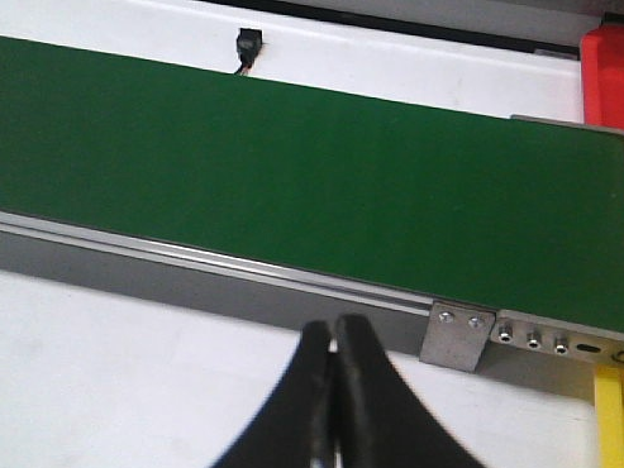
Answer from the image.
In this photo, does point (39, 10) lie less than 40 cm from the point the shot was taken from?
no
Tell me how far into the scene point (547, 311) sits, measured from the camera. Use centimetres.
Depth: 32.5 cm.
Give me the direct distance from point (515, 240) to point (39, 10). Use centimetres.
It's about 50.4 cm.
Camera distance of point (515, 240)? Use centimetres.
That's 35.2 cm.
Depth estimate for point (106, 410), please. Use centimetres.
The depth is 37.0 cm.
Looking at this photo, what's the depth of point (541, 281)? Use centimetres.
The camera is 33.6 cm from point (541, 281).
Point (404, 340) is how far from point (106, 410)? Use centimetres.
Around 17.7 cm.
